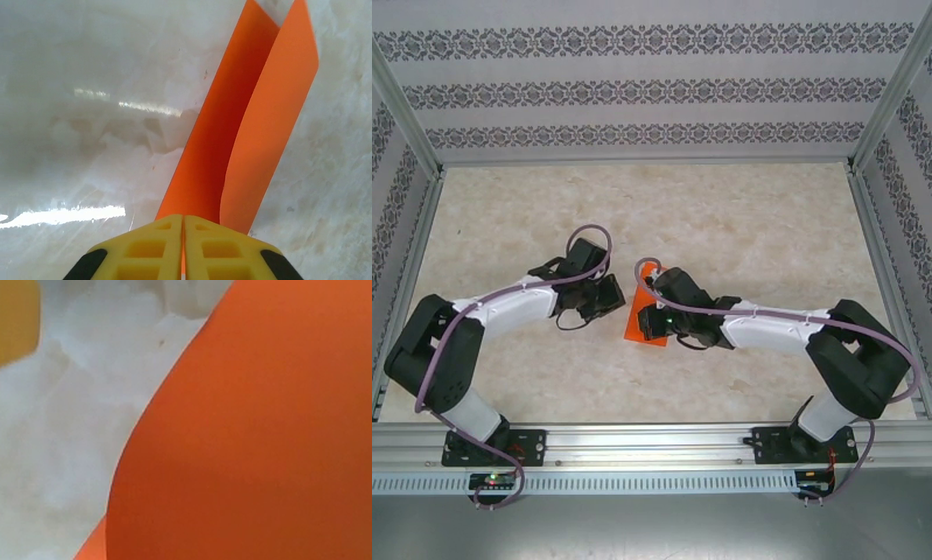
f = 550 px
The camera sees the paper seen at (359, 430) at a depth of 13 cm.
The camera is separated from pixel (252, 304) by 14 cm.
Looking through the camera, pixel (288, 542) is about 13 cm away.
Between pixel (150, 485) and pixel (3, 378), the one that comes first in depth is pixel (150, 485).
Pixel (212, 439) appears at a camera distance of 14 cm.
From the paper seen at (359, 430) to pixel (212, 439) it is 3 cm.
